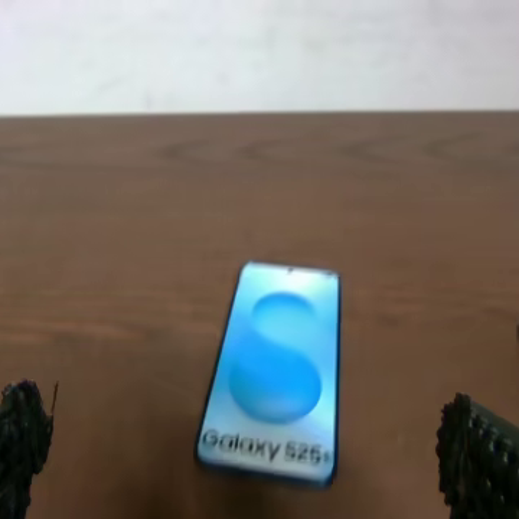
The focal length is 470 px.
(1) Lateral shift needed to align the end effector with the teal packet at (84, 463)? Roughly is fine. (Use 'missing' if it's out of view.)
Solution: missing
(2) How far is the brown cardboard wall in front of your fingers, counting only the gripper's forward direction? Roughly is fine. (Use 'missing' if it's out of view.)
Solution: missing
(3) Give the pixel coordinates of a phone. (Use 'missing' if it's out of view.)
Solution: (271, 366)
